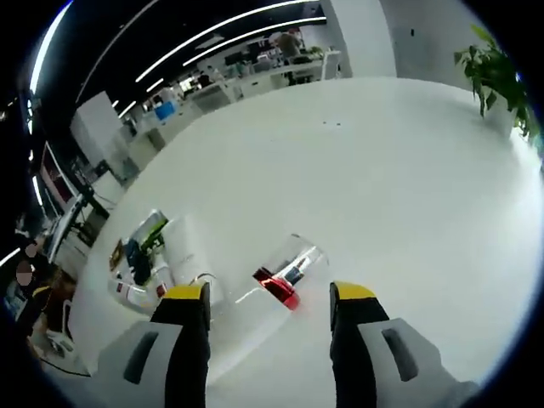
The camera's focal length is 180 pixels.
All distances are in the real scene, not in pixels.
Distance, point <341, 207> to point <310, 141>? ~16.7cm.
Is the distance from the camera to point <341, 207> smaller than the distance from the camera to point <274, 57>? Yes.
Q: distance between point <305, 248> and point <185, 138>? ~70.9cm.
